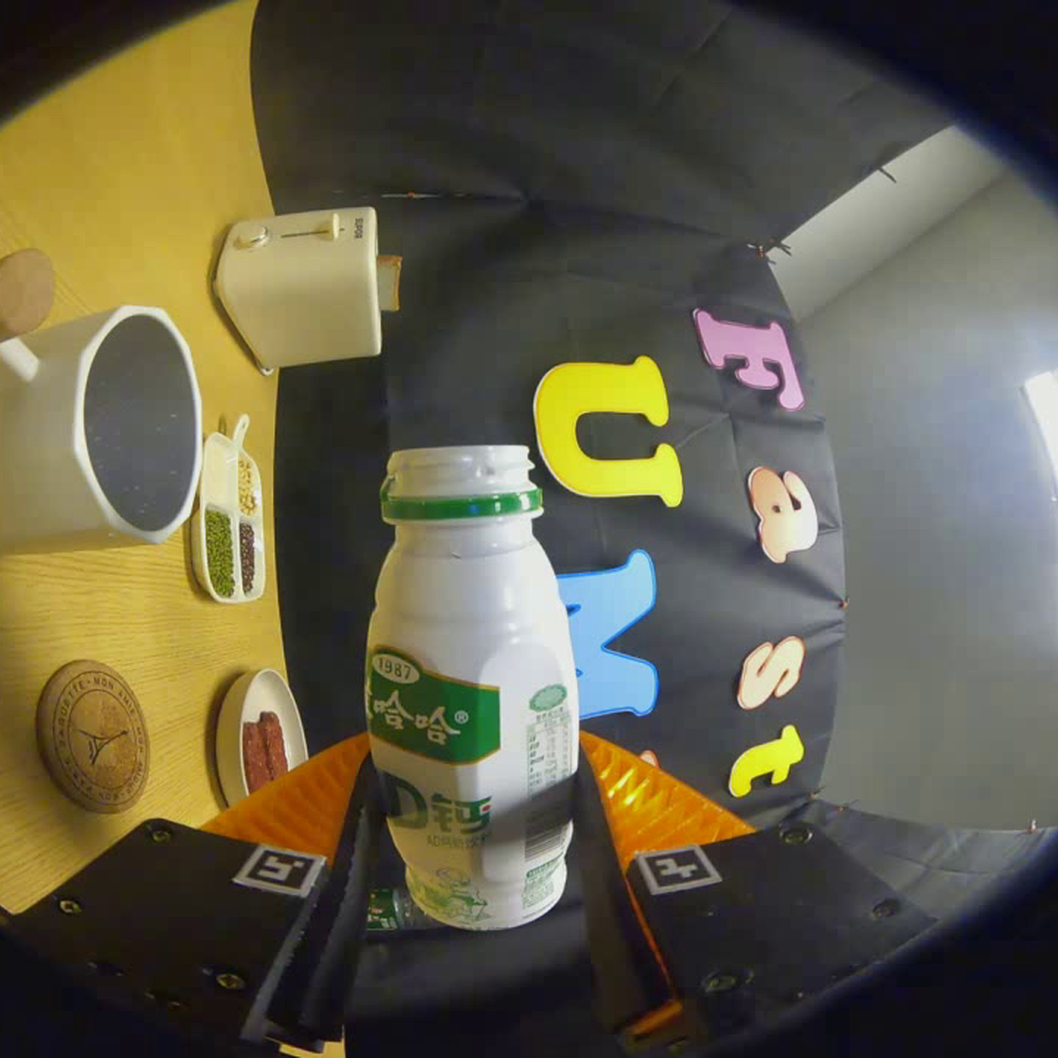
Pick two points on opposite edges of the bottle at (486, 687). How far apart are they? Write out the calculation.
Actual size ≈ 4.8 cm
Opposite edges: (365, 687), (575, 687)
Size in the image = 575 - 365 = 210 px
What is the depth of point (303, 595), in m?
0.764
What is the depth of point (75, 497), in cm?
9.0
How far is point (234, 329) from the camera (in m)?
0.591
